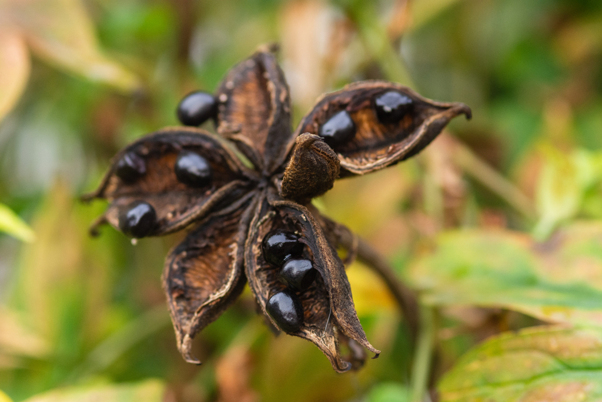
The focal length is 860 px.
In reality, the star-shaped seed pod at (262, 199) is 0.070 m wide.
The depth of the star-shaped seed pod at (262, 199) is 0.187 m.
